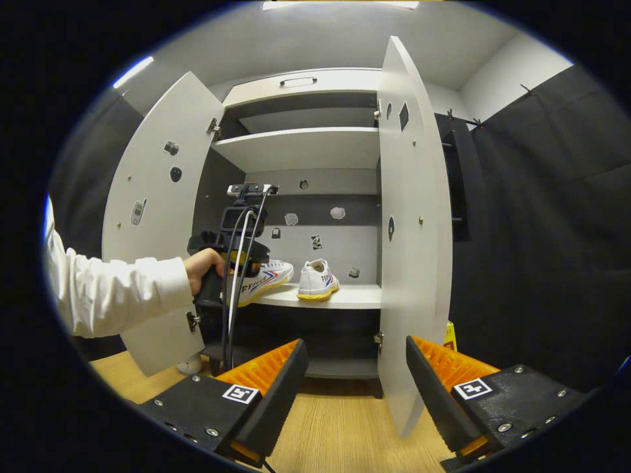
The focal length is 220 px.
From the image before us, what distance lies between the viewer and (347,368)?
1.310 ft

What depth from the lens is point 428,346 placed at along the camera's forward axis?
0.111 metres

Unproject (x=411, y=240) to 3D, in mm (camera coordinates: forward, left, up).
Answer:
(211, -104, -5)

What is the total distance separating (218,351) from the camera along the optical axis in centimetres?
44.7

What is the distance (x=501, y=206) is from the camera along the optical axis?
0.658 m

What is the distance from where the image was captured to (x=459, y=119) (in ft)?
2.668

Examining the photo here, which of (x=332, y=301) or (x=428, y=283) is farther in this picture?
(x=332, y=301)

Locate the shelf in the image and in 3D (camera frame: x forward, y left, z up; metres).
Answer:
[357, 296], at (0.465, -0.096, -0.160)

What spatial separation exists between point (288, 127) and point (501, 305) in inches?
47.74

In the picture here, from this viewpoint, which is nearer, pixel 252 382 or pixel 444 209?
pixel 252 382

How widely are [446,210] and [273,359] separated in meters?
0.180

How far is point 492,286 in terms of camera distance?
67.8 centimetres

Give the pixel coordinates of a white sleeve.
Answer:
(108, 295)

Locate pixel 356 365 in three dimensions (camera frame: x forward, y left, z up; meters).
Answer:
(0.409, -0.084, -0.352)

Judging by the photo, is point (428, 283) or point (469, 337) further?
point (469, 337)

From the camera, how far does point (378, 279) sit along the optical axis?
63.1cm

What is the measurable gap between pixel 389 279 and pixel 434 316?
0.630ft

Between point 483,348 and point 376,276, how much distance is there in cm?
72.8

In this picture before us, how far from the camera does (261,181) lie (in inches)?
30.31
